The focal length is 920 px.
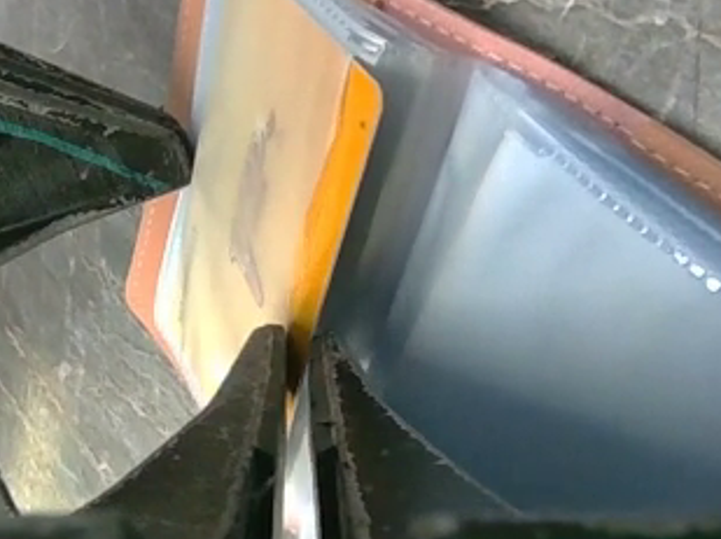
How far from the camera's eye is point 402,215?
13.5 cm

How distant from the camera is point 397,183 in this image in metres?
0.13

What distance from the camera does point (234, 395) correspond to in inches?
4.43

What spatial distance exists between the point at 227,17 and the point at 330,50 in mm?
37

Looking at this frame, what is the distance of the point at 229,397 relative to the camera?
11.2cm

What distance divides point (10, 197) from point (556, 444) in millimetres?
113

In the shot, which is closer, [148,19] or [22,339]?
[148,19]

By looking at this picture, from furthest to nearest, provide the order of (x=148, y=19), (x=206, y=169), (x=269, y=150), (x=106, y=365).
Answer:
1. (x=106, y=365)
2. (x=148, y=19)
3. (x=206, y=169)
4. (x=269, y=150)

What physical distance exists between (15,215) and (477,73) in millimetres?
100

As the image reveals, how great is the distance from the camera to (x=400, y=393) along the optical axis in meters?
0.14

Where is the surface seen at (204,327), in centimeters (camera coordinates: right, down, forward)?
(-3.2, 1.2, 18.3)

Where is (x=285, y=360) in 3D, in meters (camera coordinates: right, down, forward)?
(-0.011, 0.013, 0.135)

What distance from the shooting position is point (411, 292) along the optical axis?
0.447 ft

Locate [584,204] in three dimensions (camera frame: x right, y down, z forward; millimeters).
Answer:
(27, -8, 111)

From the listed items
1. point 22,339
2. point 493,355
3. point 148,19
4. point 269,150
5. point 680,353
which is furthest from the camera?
point 22,339

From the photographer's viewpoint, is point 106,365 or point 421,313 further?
point 106,365

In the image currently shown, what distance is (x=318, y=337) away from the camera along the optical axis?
0.14 metres

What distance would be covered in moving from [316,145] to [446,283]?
2.8 centimetres

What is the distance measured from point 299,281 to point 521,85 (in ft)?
0.15

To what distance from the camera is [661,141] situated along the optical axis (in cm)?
10.8

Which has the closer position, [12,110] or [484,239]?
[484,239]

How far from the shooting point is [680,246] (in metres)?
0.10

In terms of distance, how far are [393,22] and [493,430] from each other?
0.191 ft
